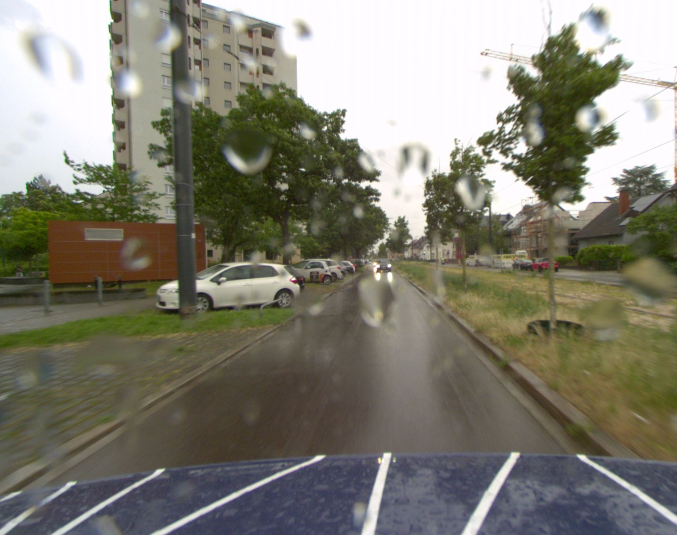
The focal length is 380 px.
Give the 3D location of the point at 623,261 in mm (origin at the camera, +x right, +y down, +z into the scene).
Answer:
(23676, -522, 28275)

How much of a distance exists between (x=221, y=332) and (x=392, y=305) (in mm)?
6140

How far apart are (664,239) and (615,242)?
45.4ft

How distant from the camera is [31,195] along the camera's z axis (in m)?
84.9

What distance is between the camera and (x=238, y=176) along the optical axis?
16903 mm

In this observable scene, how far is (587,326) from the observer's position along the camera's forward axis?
634cm

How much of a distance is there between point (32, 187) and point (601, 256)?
10399 cm

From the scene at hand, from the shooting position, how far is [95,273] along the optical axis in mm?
23027

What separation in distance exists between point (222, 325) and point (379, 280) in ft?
62.0

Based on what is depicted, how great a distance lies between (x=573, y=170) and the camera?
5.49 meters

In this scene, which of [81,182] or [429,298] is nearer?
[429,298]

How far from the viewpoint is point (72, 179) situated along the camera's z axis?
28061mm

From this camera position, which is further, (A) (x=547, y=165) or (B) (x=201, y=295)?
(B) (x=201, y=295)

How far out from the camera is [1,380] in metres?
6.00

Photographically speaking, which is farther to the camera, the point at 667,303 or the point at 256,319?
the point at 667,303

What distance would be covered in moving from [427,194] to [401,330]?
41.0 ft

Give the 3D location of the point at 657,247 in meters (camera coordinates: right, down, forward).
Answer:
(26.16, -1.60, 27.64)

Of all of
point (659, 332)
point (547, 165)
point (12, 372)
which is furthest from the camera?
point (659, 332)

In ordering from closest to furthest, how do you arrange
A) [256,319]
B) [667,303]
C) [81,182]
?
[256,319] → [667,303] → [81,182]

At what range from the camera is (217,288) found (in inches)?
456

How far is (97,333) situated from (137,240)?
16.6 meters

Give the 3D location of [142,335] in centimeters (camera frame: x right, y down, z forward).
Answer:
(-403, 143, 866)

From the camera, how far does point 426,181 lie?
19.7 metres
